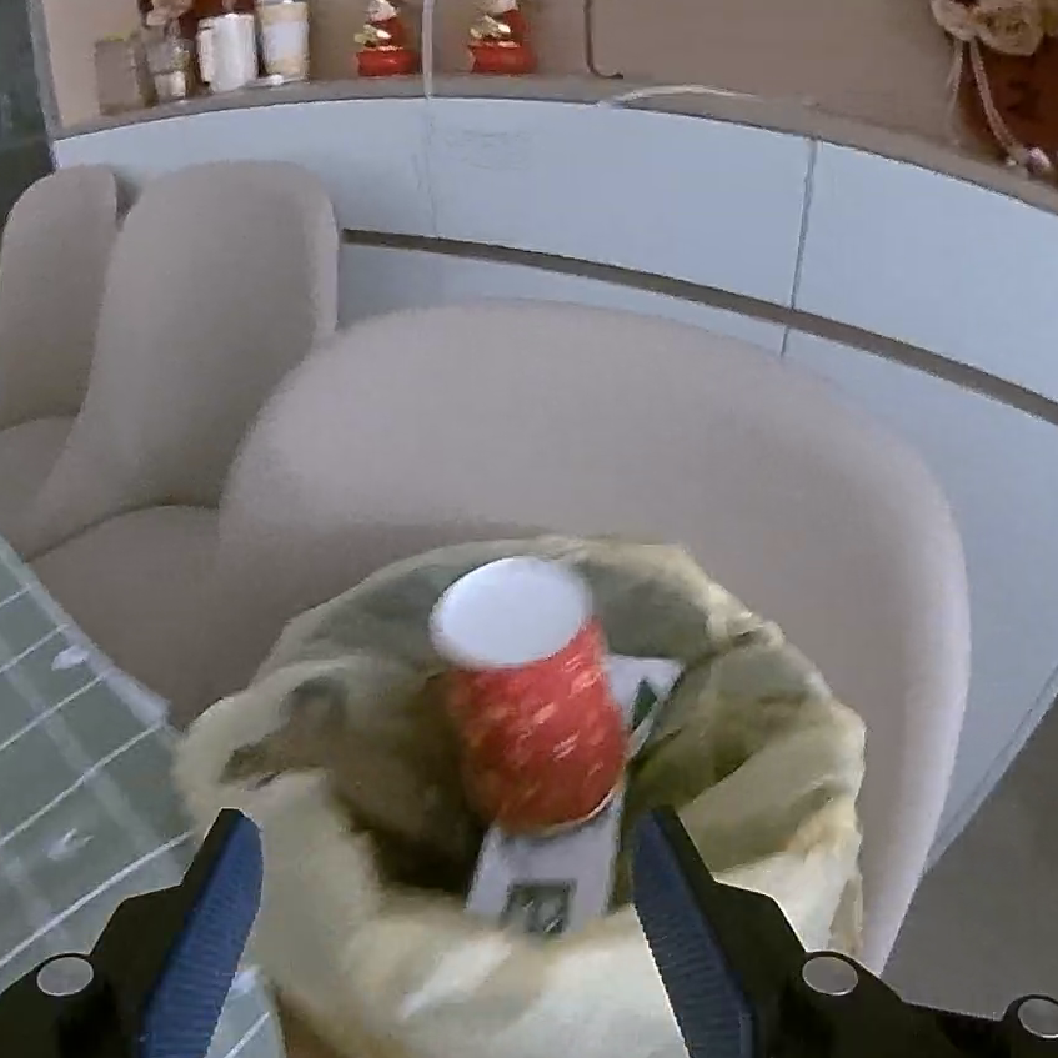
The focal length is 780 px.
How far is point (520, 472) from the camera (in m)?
0.35
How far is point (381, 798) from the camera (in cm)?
26.8
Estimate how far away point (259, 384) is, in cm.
82.8
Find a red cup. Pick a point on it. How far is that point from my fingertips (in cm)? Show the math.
Where the fingertips would meet: at (451, 845), depth ≈ 12.9 cm
Red cup: at (516, 630), depth ≈ 25.3 cm
Forward = object depth - fingertip depth = 25.3 - 12.9 = 12.4 cm
Right of the fingertips ≈ 2.2 cm
Down from the fingertips ≈ -3.7 cm
Distance = √(forward² + right² + down²) = √(12.4² + 2.2² + (-3.7)²) = 13.1 cm
